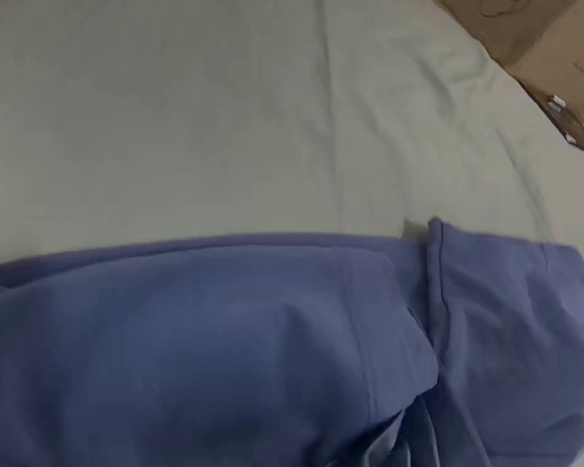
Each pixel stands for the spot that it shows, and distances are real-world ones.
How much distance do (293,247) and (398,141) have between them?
0.154 meters

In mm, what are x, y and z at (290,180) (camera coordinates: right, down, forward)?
(-1, -31, 217)

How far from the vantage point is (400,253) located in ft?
0.657

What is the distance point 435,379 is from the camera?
0.142 m

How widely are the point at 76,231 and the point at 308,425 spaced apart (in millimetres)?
138

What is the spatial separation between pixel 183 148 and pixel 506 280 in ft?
0.678

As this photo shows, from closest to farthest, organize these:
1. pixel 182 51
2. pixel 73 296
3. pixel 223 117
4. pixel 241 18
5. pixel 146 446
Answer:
pixel 146 446, pixel 73 296, pixel 223 117, pixel 182 51, pixel 241 18

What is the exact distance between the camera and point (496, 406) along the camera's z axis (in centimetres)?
14.8

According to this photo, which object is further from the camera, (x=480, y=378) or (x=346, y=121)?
(x=346, y=121)

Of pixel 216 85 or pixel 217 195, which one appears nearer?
pixel 217 195

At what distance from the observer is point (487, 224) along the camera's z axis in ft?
0.859

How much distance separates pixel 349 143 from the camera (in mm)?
255

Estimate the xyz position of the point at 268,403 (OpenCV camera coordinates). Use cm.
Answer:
(-1.0, 6.2, 12.6)

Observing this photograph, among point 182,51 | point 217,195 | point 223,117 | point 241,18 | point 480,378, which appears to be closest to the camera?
point 480,378

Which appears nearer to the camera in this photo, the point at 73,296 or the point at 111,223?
the point at 73,296

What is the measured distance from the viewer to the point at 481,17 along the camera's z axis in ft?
2.092

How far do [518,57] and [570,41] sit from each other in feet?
0.372

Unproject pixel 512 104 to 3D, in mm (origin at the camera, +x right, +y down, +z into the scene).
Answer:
(309, -213, 468)

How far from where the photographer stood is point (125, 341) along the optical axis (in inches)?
4.97

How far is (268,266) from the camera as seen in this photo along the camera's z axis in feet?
0.528

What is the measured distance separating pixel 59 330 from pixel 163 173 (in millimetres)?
98

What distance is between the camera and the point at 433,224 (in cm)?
21.5

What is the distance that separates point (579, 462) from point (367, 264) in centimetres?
20.8
